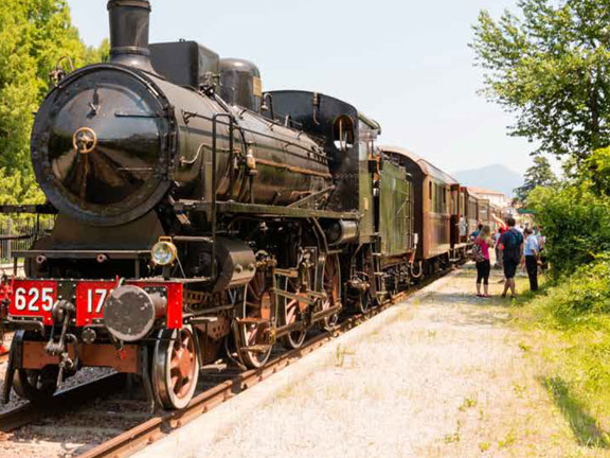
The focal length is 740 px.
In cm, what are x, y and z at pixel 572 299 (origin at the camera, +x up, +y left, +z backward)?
(-117, -442, -1287)

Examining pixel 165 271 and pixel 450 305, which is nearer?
pixel 165 271

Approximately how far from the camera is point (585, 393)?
7626 millimetres

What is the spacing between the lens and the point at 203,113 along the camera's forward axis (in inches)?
298

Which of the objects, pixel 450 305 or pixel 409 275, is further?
pixel 409 275

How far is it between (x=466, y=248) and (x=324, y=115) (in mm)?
22044

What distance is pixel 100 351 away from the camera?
21.1 feet

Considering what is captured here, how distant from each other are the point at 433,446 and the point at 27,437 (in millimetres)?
3345

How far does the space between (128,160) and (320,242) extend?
13.7 ft

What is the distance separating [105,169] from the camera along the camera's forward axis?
671 centimetres

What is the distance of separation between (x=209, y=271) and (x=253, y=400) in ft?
4.32

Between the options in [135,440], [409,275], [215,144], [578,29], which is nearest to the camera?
[135,440]

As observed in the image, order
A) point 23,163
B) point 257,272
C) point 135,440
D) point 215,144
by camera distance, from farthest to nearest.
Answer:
point 23,163, point 257,272, point 215,144, point 135,440

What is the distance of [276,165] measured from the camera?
352 inches

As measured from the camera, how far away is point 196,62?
8260mm

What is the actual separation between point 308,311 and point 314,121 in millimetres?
3380

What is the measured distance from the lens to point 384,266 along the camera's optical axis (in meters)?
14.7

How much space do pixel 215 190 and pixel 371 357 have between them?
368cm

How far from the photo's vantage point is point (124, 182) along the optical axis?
6.77 m

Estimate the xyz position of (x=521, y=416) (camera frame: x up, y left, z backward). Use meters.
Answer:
(-1.66, -1.90, -6.81)

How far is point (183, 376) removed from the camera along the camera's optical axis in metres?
6.77

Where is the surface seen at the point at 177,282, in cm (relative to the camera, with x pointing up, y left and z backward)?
(-44, 106, -610)
